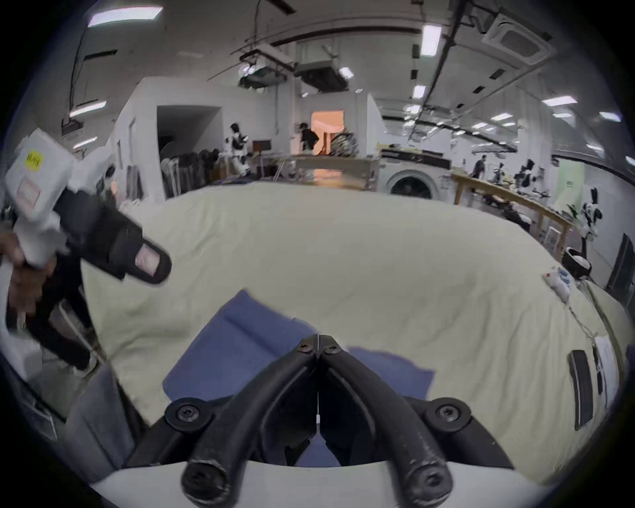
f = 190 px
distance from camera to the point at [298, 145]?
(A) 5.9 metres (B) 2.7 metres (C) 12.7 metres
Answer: A
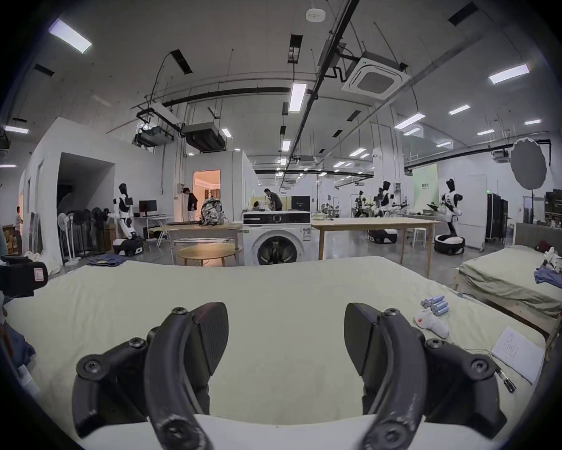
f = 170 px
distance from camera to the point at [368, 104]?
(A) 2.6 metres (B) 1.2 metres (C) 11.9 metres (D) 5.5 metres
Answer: D
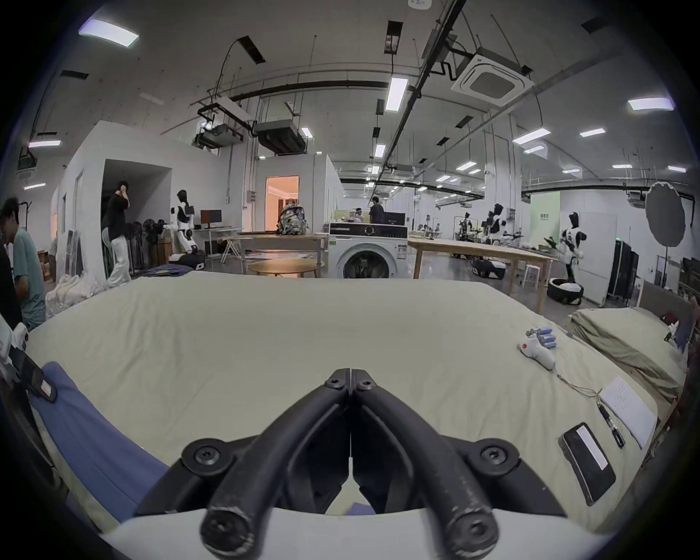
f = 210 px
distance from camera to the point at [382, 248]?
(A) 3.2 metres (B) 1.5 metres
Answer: B
